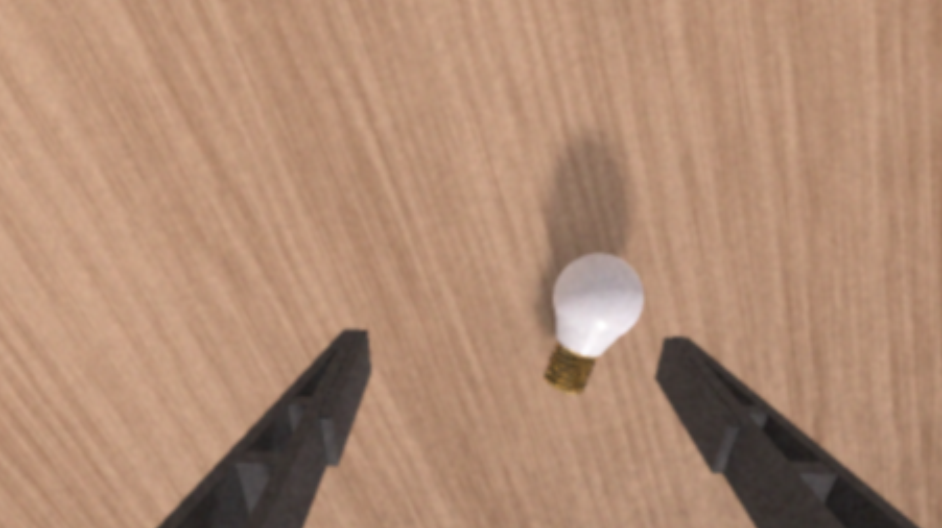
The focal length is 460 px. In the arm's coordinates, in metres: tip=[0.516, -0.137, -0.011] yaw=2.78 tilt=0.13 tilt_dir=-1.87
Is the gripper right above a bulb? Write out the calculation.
Bulb: at (590, 316)
Spot straight below the gripper: (502, 289)
Offset right in the picture: about 0.022 m
Offset up in the picture: about 0.000 m
Picture right, in the arm's axes = (cos(yaw), sin(yaw)) = (cos(2.78), sin(2.78)) = (-0.935, 0.354)
Picture up, in the arm's axes = (-sin(yaw), cos(yaw)) = (-0.354, -0.935)
Move = offset right * picture right + offset up * picture up = 0.022 * (-0.935, 0.354) + 0.000 * (-0.354, -0.935) = (-0.021, 0.008) m
New position = tip + move = (0.516, -0.137) + (-0.021, 0.008) = (0.495, -0.129) m
Length of the move = sqrt((-0.021)^2 + 0.008^2) = 0.022 m
Lined up (within 0.02 m)? 0.022 >= 0.02, so no
